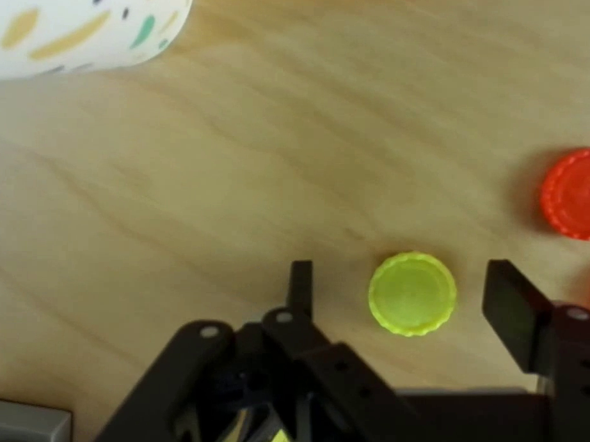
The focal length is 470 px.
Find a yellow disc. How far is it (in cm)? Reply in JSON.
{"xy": [413, 294], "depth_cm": 17.2}
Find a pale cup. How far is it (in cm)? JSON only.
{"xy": [63, 34], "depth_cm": 8.6}
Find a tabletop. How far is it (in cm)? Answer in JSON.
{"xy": [192, 187], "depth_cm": 16.9}
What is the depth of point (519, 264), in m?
0.170
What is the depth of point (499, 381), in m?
0.184
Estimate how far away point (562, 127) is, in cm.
15.5
